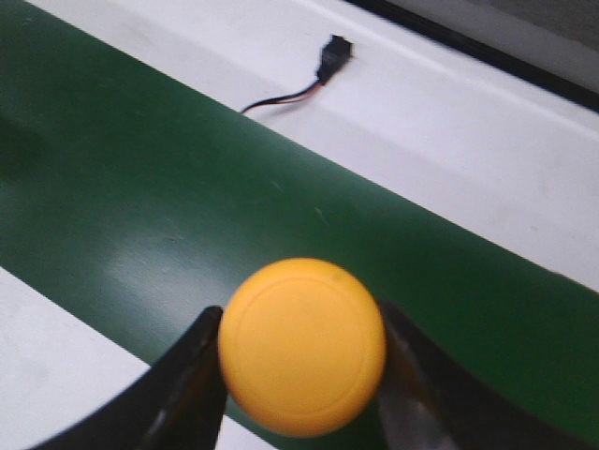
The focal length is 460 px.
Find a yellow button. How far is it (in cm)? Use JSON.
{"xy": [302, 333], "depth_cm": 9.4}
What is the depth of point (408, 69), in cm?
38.0
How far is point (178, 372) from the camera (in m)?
0.082
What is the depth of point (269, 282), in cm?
9.9
